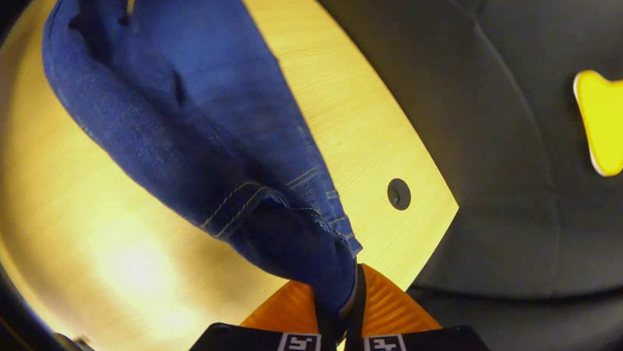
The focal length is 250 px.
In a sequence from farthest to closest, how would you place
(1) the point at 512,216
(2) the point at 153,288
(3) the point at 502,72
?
1. (1) the point at 512,216
2. (3) the point at 502,72
3. (2) the point at 153,288

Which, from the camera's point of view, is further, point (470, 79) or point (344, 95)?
point (344, 95)

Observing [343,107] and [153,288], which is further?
[343,107]

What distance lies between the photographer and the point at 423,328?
6.7 cm

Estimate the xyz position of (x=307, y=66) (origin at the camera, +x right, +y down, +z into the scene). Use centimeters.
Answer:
(-1.0, -19.8, 36.2)

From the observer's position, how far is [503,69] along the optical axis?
210 millimetres

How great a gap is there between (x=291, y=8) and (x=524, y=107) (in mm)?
457

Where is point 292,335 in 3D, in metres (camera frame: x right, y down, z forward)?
(-0.007, 0.058, 0.064)

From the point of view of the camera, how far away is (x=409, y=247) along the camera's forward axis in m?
0.357

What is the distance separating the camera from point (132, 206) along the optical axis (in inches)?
7.69

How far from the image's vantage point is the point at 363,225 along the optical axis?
327 mm

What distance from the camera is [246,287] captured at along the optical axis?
0.733 ft

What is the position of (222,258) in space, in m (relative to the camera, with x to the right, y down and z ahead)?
(-0.090, 0.094, 0.224)

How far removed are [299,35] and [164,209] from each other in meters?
0.379

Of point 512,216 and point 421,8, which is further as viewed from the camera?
point 512,216

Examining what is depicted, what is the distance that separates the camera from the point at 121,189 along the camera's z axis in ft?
0.633

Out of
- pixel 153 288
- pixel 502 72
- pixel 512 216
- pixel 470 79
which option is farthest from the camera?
pixel 512 216

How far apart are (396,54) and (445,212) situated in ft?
1.121

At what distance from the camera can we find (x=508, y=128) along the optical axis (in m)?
0.259

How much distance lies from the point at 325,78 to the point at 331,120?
90 millimetres

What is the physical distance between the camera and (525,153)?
255mm

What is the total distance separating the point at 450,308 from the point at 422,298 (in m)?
0.095

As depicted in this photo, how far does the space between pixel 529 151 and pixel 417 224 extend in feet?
0.740
